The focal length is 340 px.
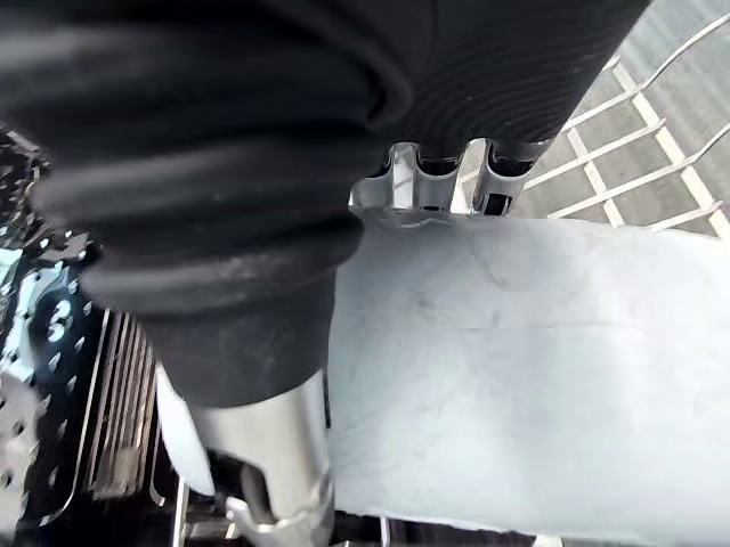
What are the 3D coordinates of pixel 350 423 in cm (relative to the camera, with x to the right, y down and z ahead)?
(-0.1, 3.2, 8.0)

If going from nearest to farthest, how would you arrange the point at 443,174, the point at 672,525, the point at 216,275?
the point at 216,275 → the point at 672,525 → the point at 443,174

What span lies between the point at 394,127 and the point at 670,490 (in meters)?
0.100

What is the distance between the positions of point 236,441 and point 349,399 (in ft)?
0.098

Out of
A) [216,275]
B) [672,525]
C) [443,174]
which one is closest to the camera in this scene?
[216,275]

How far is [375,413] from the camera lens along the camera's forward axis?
0.081 m

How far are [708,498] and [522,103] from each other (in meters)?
0.097

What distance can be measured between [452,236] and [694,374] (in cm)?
6.5

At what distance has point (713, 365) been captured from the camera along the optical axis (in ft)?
0.262

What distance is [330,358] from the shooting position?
8.5cm

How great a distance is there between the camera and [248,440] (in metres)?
0.059

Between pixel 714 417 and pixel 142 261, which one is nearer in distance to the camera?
pixel 142 261

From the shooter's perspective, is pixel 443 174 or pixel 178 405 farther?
pixel 443 174

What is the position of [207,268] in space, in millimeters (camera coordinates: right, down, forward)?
(-21, -3, 48)

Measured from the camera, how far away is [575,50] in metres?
0.064

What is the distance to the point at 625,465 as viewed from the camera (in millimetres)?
75

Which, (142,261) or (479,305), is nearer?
(142,261)

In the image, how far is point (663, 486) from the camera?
2.91 inches

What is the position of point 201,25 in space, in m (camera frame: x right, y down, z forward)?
(-0.016, -0.027, 0.036)

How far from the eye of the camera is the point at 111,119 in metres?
0.039

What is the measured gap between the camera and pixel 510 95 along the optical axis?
75 millimetres

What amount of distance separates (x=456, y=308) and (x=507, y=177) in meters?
0.060
